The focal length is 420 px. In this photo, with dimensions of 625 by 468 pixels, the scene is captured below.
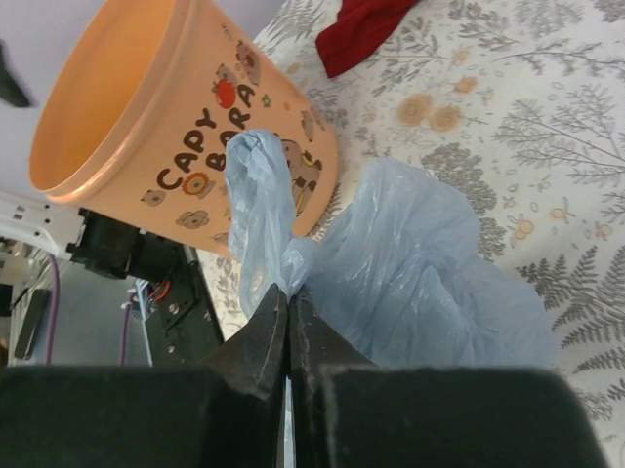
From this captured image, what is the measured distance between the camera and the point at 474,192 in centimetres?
37.8

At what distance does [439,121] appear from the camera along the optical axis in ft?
1.40

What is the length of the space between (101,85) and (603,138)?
475mm

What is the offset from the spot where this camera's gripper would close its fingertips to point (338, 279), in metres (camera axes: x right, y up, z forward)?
(0.017, 0.003, 0.007)

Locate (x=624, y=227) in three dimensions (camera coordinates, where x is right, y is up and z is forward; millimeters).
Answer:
(218, 4, 303)

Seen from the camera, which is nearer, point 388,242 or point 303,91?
point 388,242

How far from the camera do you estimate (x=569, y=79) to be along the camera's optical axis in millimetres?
363

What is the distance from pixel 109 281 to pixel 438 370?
783mm

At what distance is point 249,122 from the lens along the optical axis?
0.35 metres

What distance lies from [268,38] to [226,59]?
0.39 metres

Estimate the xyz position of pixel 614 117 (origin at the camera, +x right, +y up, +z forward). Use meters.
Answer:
(0.231, 0.089, 0.332)

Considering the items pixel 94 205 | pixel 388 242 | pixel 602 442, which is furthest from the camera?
pixel 94 205

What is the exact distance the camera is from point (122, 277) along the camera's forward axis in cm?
53.9

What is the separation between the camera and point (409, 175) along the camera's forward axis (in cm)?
16.7

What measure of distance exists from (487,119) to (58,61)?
64.6 cm

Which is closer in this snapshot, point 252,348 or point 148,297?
point 252,348

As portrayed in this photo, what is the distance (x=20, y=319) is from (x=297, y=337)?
1.05m

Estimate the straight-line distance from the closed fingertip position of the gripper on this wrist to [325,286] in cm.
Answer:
1.4

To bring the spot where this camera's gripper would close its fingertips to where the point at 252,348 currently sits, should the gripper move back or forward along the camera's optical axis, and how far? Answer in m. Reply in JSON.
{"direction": "back", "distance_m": 0.063}

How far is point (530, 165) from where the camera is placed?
35.7 cm

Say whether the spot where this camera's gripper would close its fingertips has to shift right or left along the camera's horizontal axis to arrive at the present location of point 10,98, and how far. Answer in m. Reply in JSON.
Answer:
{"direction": "left", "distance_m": 0.097}

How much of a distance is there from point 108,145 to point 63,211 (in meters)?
0.25

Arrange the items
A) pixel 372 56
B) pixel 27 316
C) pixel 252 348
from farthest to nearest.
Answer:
pixel 27 316 > pixel 372 56 > pixel 252 348

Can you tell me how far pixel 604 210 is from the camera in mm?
314

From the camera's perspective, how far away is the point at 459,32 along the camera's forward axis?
1.480 feet

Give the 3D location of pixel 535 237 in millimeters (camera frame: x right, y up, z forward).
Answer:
(173, -3, 335)

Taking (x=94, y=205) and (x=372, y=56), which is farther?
(x=372, y=56)
